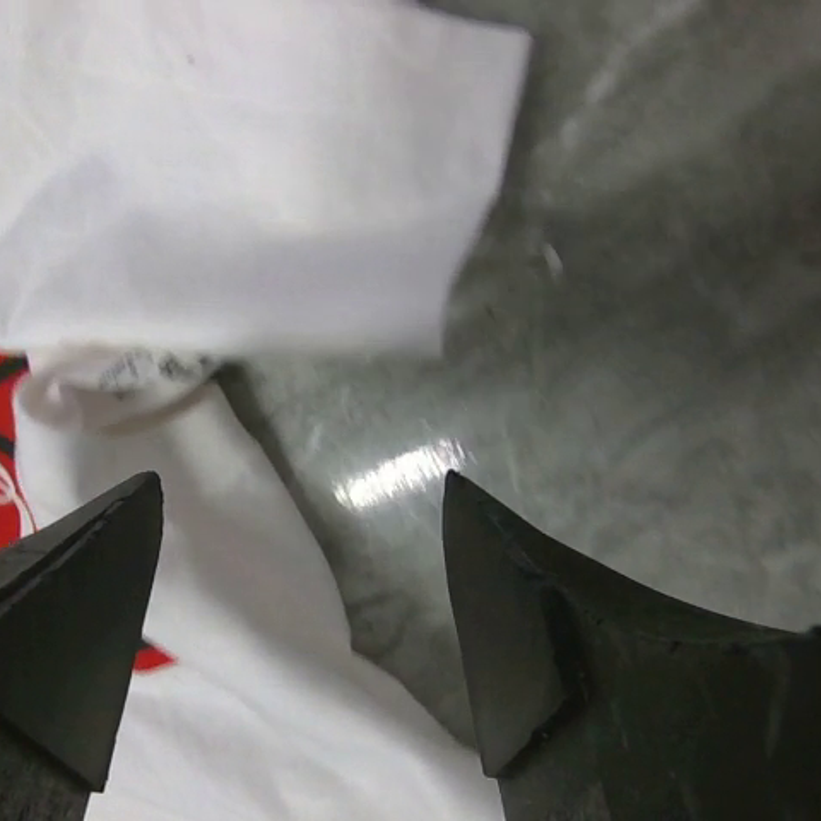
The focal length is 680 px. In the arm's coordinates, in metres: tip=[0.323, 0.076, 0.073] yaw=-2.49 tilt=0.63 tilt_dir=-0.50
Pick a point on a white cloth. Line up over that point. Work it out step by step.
White cloth: pixel (72, 183)
Going straight down, the gripper lands at: (368, 407)
Error right in the image: about -0.095 m
Error up in the image: about 0.067 m
Image right, in the arm's axes = (cos(yaw), sin(yaw)) = (cos(-2.49), sin(-2.49)) = (-0.795, -0.606)
Image up, in the arm's axes = (-sin(yaw), cos(yaw)) = (0.606, -0.795)
Move = error right * image right + error up * image up = -0.095 * (-0.795, -0.606) + 0.067 * (0.606, -0.795) = (0.116, 0.004) m
New position = tip + move = (0.323, 0.076) + (0.116, 0.004) = (0.439, 0.080) m
Distance to move = sqrt(0.116^2 + 0.004^2) = 0.116 m
Lined up before the move (within 0.02 m)? 0.116 >= 0.02, so no
